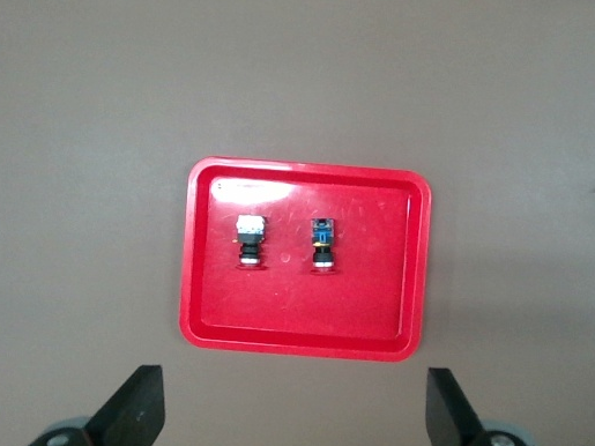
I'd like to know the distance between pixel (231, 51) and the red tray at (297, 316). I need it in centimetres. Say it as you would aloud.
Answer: Thirty-nine centimetres
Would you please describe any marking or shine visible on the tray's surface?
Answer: There is a bright white glare near the tray's upper left corner.
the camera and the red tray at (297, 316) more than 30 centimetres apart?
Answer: Yep
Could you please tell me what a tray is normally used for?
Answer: A tray is normally used for holding or carrying items.
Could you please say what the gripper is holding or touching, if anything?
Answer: The gripper isn't holding or touching anything.
